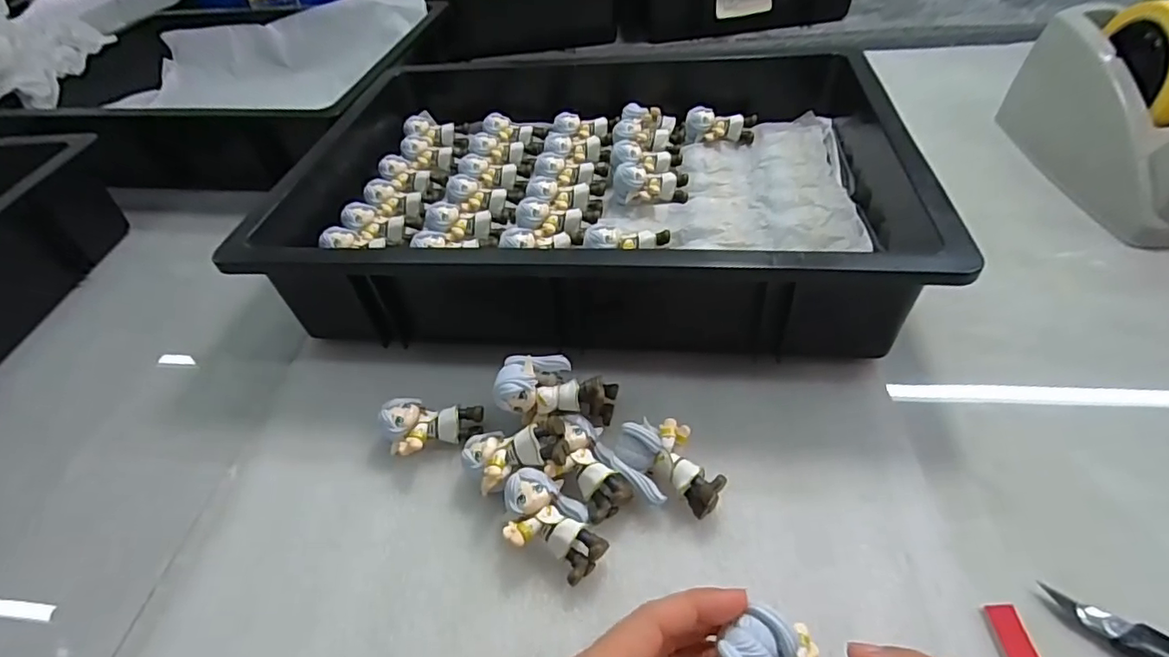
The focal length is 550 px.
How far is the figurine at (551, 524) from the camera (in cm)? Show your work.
Endpoints: (505, 483), (601, 558)
True size ≈ 6.4 cm
Size in the image = √((601 - 505)² + (558 - 483)²) = 122 px
Distance = focal length × true size / size in the image = 550 × 6.4 / 122 = 28.9 cm
